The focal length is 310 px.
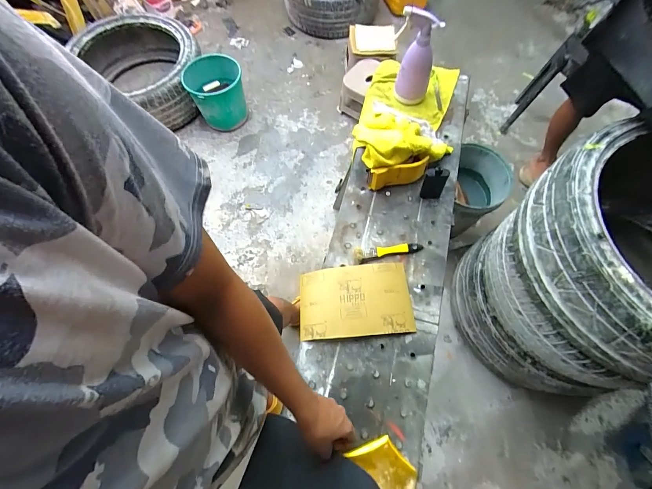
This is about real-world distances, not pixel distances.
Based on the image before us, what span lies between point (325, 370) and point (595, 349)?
0.631 meters

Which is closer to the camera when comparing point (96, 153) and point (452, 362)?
point (96, 153)

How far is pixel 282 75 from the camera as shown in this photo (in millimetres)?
1749

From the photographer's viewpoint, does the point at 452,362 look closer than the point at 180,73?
Yes

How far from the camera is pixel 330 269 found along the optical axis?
24.98 inches

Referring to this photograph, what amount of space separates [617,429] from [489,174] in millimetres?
1027

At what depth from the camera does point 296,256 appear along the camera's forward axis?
137.0 centimetres

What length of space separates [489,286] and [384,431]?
0.674m

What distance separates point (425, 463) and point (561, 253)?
2.838ft

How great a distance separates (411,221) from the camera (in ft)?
2.222

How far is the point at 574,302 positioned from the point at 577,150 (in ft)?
1.167

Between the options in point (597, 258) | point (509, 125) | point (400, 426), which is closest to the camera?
point (400, 426)

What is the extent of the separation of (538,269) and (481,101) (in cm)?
138.4

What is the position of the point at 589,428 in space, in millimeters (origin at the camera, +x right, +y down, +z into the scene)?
(941, 657, 1092)

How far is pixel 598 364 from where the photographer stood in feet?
2.484

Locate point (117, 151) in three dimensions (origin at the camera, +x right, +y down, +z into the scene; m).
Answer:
(-0.117, -0.052, 0.171)

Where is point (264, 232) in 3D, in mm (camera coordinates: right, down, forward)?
(-284, -53, 1407)

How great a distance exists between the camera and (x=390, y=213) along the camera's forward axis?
689 millimetres

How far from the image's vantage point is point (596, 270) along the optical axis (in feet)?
2.011

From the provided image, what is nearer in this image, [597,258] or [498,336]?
[597,258]

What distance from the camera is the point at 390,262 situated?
639 mm

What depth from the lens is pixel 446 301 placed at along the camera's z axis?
124.7 cm

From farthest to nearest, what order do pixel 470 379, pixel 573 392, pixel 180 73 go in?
pixel 180 73 > pixel 470 379 > pixel 573 392
